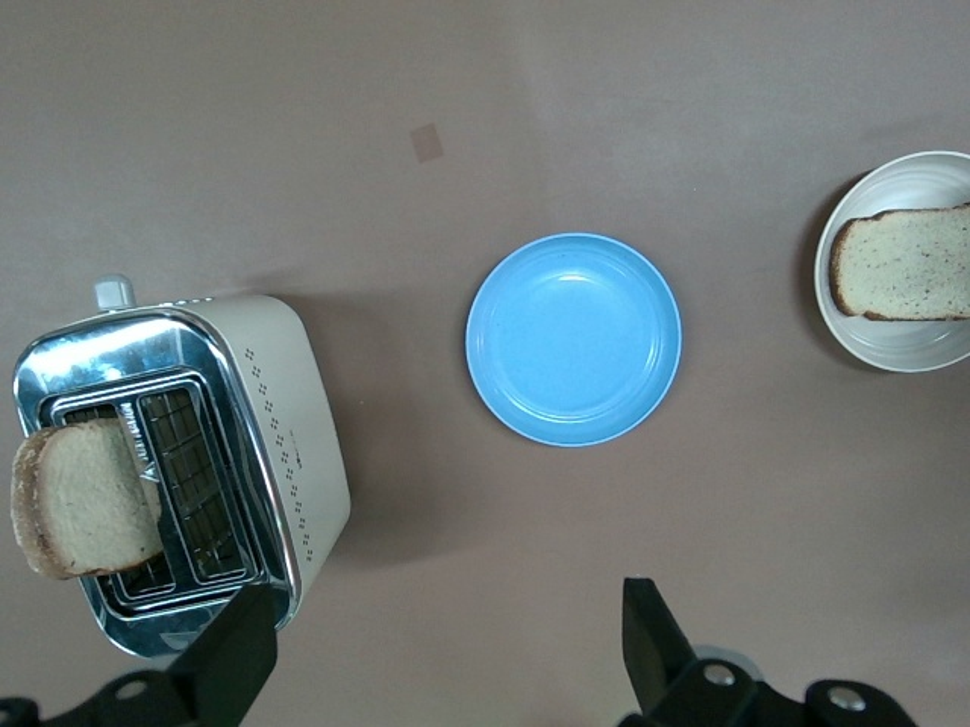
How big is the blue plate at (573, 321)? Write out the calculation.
Actual span: about 20.0 cm
Opposite edges: (466, 340), (681, 340)
Span in pixels = 681 - 466 = 215 px
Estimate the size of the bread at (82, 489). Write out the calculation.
Actual span: about 9.6 cm
Opposite edges: (75, 425), (93, 574)
Span in pixels = sqrt((93 - 75)^2 + (574 - 425)^2) = 150 px
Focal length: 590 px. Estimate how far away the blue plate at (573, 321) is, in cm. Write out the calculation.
Depth = focal length * actual span / span in pixels = 590 * 20.0 / 215 = 54.9 cm
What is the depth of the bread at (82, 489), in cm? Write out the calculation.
Depth = focal length * actual span / span in pixels = 590 * 9.6 / 150 = 37.8 cm
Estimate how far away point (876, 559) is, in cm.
60.8
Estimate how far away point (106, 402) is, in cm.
38.6
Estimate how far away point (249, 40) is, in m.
0.517
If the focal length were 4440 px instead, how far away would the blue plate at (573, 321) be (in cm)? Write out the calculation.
Depth = focal length * actual span / span in pixels = 4440 * 20.0 / 215 = 413.0 cm
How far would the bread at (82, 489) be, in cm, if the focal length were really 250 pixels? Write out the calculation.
Depth = focal length * actual span / span in pixels = 250 * 9.6 / 150 = 16.0 cm
